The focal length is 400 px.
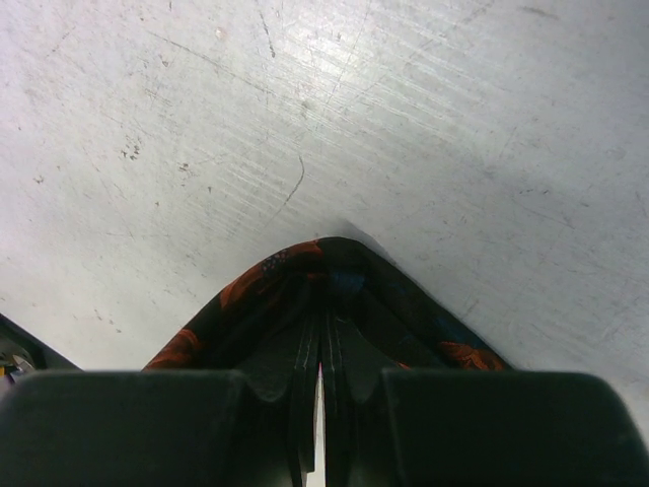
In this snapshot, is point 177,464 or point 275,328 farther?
point 275,328

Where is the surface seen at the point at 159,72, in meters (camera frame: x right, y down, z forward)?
(-0.052, -0.054, 0.127)

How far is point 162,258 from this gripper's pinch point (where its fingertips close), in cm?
8.2

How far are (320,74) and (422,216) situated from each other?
4.8cm

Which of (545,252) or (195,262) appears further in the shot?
(195,262)

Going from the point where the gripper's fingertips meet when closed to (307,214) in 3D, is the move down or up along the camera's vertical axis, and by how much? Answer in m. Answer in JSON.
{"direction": "up", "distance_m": 0.028}

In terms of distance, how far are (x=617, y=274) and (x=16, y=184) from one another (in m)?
0.264

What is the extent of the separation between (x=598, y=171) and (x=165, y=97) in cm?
12.6

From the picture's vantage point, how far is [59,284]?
26.1 cm

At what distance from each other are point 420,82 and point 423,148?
0.017 metres

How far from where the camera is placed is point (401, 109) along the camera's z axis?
3.96 inches

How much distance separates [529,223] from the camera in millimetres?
103

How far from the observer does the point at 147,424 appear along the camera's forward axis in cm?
2.9

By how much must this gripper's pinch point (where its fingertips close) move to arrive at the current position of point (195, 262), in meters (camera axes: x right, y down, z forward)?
(-0.054, -0.010, 0.028)

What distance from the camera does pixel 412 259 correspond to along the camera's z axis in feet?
0.410

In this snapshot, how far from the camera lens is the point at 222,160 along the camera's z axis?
13.6 cm

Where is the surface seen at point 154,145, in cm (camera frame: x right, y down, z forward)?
(-6.2, -3.6, 14.7)

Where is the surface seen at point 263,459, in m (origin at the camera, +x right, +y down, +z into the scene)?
(-0.006, 0.022, 0.040)

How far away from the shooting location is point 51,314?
0.300 meters

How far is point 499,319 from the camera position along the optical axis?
0.123m

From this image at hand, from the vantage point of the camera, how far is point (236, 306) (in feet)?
0.397

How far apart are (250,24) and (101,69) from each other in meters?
0.066

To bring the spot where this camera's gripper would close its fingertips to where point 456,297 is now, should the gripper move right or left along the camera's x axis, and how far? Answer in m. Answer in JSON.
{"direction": "right", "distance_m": 0.045}

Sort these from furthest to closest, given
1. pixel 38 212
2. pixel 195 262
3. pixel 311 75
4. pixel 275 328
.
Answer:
pixel 38 212 > pixel 195 262 > pixel 275 328 > pixel 311 75

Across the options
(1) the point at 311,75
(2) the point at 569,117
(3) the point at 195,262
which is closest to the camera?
(2) the point at 569,117

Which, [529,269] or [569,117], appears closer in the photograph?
[569,117]

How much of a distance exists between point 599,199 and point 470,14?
5.1cm
